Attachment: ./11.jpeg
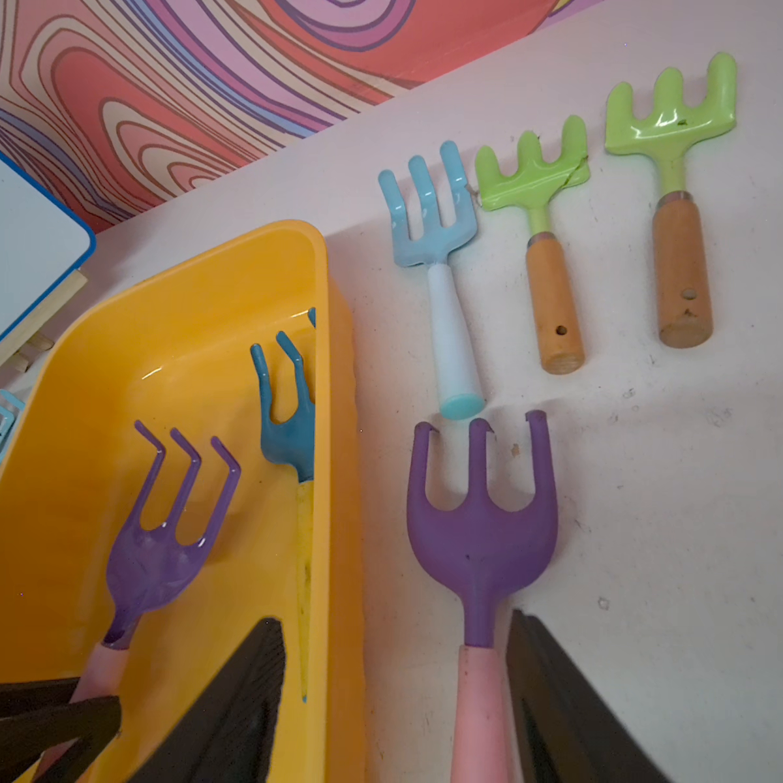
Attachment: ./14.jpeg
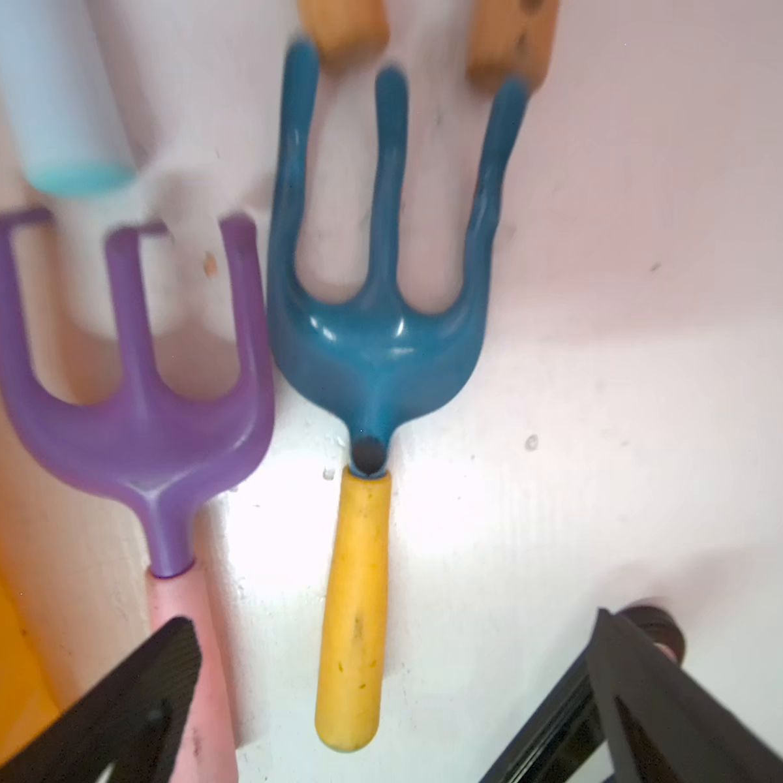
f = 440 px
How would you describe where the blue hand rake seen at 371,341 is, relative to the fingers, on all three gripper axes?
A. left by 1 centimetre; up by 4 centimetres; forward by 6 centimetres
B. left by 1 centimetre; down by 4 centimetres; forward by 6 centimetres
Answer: A. left by 1 centimetre; up by 4 centimetres; forward by 6 centimetres
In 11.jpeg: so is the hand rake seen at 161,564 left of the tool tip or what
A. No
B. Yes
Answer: B. Yes
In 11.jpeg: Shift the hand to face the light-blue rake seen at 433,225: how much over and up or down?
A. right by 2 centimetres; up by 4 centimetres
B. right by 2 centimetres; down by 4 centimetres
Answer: A. right by 2 centimetres; up by 4 centimetres
